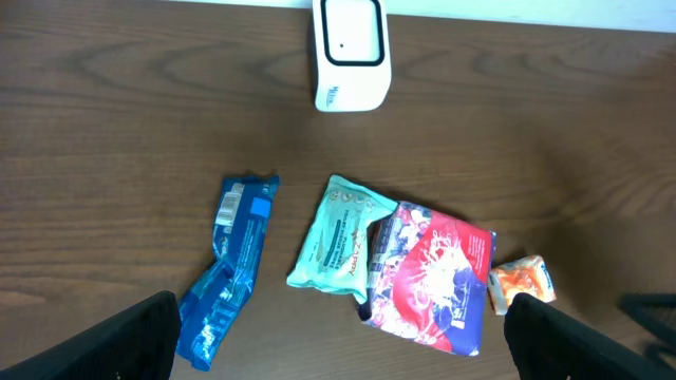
### how far in front of the tool tip is the blue wrapper at column 214, row 300, along the approach
A) 15.8 cm
B) 36.2 cm
C) 54.9 cm
D) 23.9 cm
A) 15.8 cm

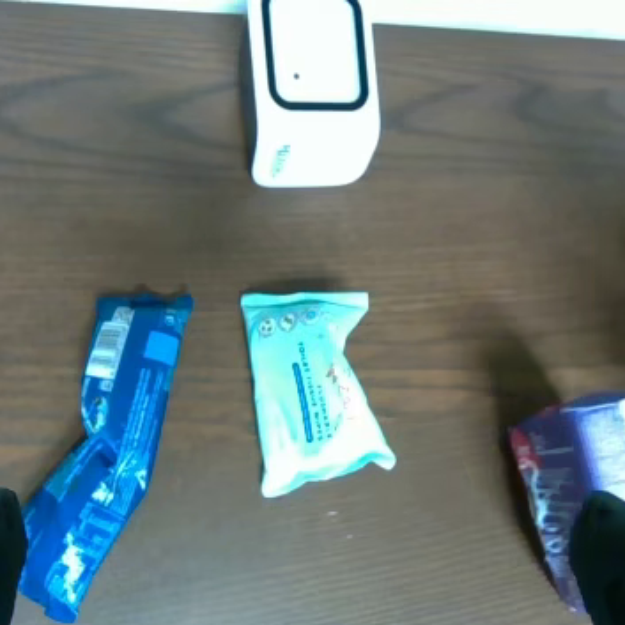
### how far in front of the tool tip is the white scanner at column 308, row 73, along the approach
A) 16.5 cm
B) 34.9 cm
C) 7.8 cm
B) 34.9 cm

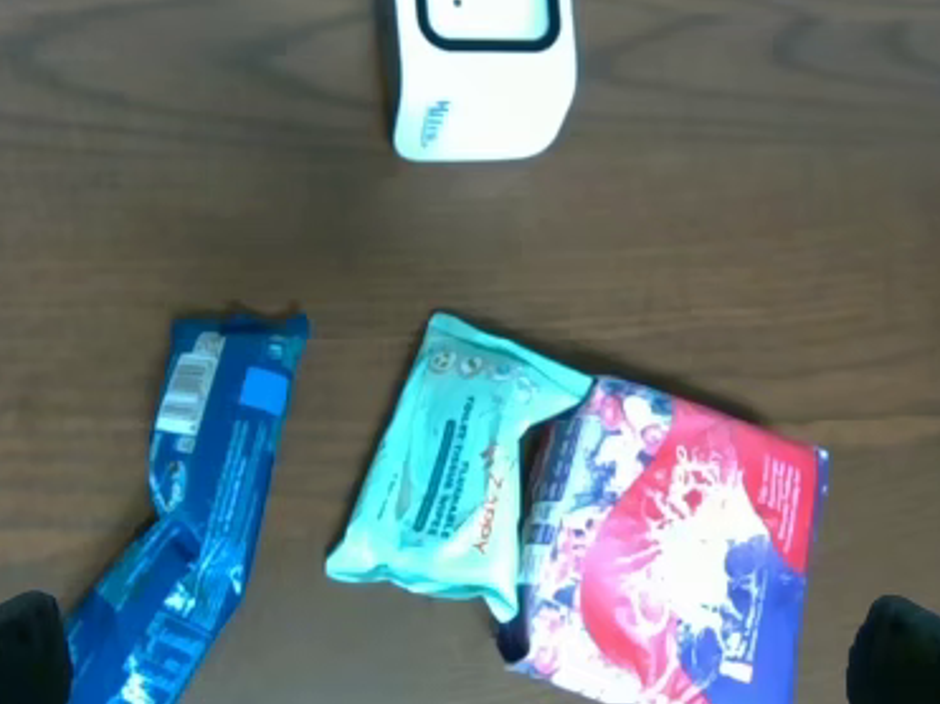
### how far in front of the tool tip is the teal packet at column 434, row 543, along the approach
A) 9.3 cm
B) 20.0 cm
C) 4.4 cm
B) 20.0 cm

